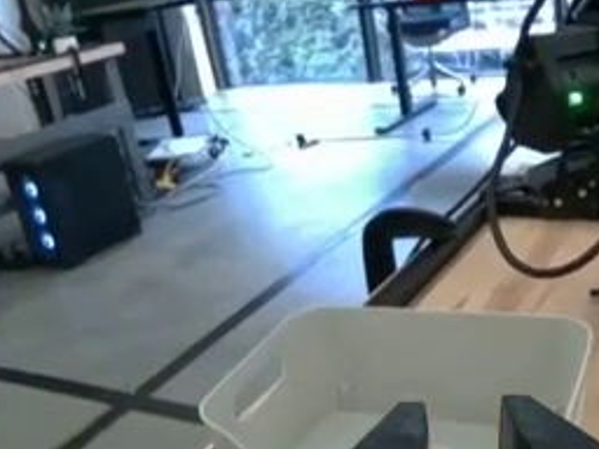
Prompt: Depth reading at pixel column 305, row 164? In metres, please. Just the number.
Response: 4.64

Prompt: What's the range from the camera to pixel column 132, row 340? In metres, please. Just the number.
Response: 2.77

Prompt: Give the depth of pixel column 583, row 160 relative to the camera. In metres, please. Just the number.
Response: 0.53

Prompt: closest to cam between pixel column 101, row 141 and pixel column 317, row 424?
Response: pixel column 317, row 424

